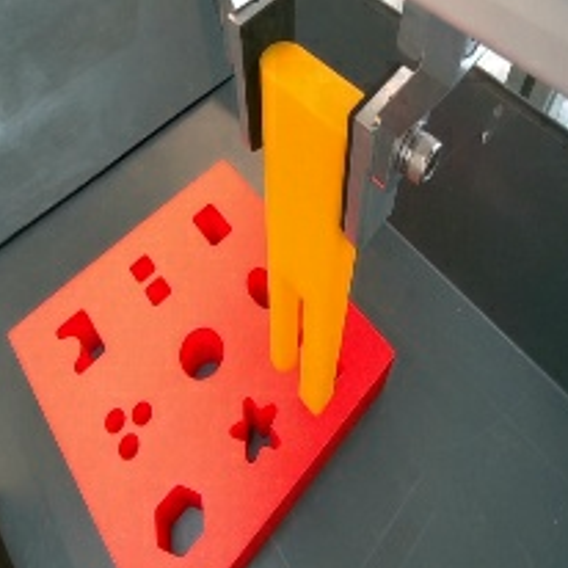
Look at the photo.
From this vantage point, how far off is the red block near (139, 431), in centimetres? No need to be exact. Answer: 33 cm.
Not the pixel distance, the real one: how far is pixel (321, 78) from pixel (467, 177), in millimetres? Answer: 304 mm.
